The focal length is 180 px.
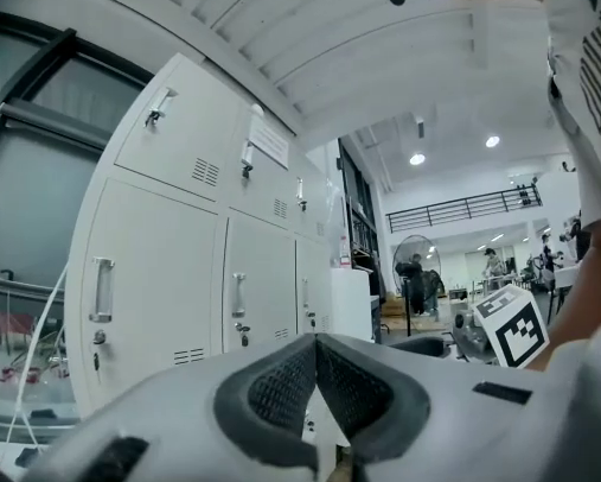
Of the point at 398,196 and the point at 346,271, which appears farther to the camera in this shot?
the point at 398,196

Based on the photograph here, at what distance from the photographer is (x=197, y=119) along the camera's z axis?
41.6 centimetres

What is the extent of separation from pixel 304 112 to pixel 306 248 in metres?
1.649

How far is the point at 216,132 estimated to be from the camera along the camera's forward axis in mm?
467

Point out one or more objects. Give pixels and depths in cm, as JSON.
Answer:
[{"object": "standing fan", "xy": [415, 272], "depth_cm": 173.9}]

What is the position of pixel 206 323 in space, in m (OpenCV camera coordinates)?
(-0.215, 0.184, 0.361)

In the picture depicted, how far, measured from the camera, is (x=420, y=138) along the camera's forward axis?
3.955 m

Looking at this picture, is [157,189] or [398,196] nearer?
[157,189]

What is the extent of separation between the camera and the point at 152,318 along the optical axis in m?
0.273

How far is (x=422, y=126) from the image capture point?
139.93 inches

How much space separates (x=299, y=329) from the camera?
0.609m

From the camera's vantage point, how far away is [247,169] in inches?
20.55

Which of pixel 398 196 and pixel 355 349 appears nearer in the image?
pixel 355 349

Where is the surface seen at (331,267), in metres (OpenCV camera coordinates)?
(0.164, 0.143, 0.936)

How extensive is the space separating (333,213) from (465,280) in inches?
272.52

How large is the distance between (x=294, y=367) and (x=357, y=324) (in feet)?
3.439

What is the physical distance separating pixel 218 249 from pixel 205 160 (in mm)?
240

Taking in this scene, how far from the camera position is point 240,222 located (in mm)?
496
